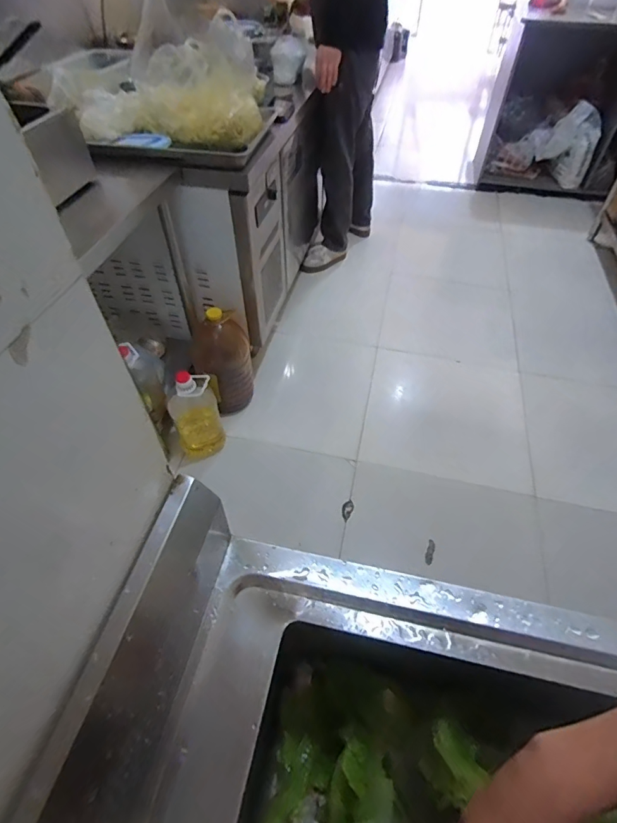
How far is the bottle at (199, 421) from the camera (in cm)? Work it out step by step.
Endpoints: (181, 371), (208, 458)
Physical size ≈ 31.0 cm
Size in the image = √((208 − 181)² + (458 − 371)²) = 91 px
Focal length ≈ 430 px
Depth = focal length × physical size / size in the image = 430 × 31.0 / 91 = 146.5 cm
